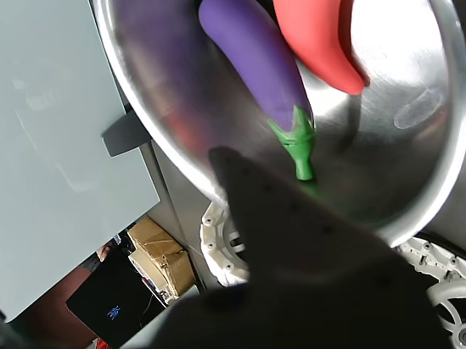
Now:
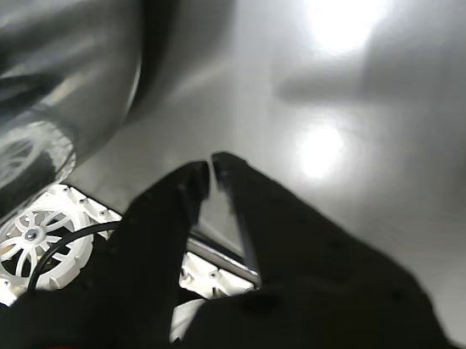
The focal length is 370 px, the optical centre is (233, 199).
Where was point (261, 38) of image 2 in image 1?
out of view
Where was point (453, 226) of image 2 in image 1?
out of view
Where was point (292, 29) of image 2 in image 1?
out of view
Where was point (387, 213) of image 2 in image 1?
out of view
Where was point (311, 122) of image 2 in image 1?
out of view
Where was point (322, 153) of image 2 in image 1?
out of view
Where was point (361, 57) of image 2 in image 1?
out of view
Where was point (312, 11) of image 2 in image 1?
out of view
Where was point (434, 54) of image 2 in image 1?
out of view
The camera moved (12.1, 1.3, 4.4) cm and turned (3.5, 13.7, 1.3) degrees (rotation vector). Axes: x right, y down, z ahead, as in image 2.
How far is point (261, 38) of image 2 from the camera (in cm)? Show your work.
Same point in image 1: out of view, so can't triangulate
Depth by eye ≈ 11.9 cm
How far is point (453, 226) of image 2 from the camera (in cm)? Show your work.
Same point in image 1: out of view, so can't triangulate
Depth by eye ≈ 11.9 cm
